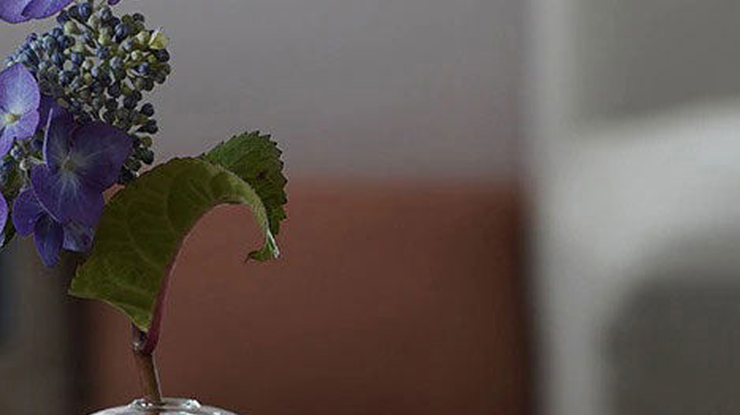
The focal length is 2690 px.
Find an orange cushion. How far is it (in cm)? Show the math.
Pixel: (358, 341)
Endpoints: (92, 306), (526, 373)
Size in the image = √((526 - 92)² + (373 - 306)²) = 439 px
Physical size ≈ 37.8 cm
Distance from the camera = focal length · physical size / size in the image = 2690 · 37.8 / 439 = 231.6 cm
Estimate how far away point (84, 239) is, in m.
0.67
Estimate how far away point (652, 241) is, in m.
2.12
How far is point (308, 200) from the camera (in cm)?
235.5
